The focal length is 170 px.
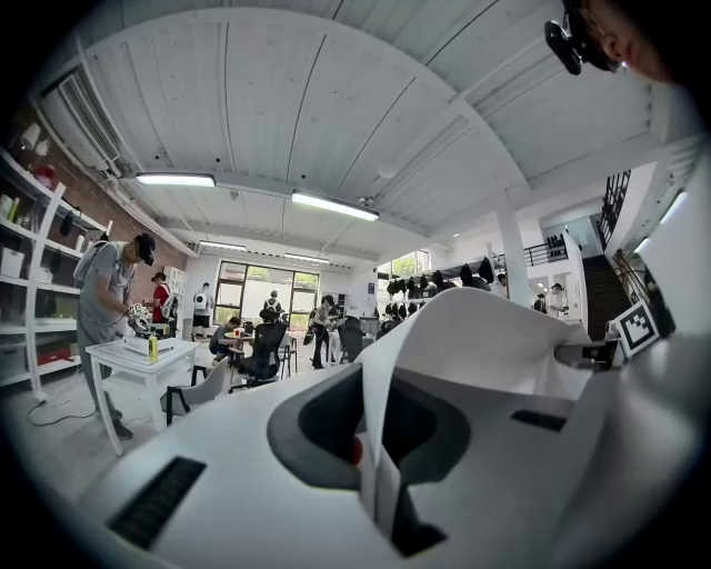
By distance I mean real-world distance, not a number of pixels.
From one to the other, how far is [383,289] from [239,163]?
5145 millimetres

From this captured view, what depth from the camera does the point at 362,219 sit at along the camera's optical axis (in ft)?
9.705

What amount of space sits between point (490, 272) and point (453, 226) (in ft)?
4.465

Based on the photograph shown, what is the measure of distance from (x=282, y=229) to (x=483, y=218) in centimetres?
379.7

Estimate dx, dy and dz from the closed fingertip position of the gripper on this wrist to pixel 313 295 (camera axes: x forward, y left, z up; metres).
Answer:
(4.872, 1.370, -0.335)

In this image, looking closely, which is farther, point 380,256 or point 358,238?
point 380,256

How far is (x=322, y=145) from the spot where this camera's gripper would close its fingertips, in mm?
2082

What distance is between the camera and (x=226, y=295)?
13.531 feet

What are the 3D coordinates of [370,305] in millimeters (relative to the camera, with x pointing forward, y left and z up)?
(5544, -389, -761)

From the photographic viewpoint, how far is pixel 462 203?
224.0cm

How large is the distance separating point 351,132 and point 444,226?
220.0 cm

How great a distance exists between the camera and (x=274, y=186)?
76.67 inches

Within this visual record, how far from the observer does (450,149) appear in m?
1.378

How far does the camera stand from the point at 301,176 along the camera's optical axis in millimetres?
1927

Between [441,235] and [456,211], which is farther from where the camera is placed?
[441,235]

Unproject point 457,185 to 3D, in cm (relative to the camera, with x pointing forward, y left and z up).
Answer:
(187.8, -131.4, 130.3)

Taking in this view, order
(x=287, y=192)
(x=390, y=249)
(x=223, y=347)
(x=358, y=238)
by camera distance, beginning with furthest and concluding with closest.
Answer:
(x=390, y=249) > (x=358, y=238) > (x=223, y=347) > (x=287, y=192)

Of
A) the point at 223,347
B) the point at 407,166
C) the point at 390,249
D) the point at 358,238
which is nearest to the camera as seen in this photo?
the point at 407,166

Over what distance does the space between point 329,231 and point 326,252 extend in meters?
0.820

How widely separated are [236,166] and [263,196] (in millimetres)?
683

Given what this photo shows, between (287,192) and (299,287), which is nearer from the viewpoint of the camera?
(287,192)

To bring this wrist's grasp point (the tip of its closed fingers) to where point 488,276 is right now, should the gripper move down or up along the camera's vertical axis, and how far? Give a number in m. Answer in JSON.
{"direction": "up", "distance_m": 0.119}

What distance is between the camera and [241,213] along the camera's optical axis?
8.899 ft

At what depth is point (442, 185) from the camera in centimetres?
193.4

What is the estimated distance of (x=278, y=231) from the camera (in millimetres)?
3498

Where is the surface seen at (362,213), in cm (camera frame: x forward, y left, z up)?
(218.9, -5.3, 93.1)

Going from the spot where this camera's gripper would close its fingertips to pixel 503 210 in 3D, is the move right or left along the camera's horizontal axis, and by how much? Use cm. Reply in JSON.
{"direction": "right", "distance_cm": 198.7}
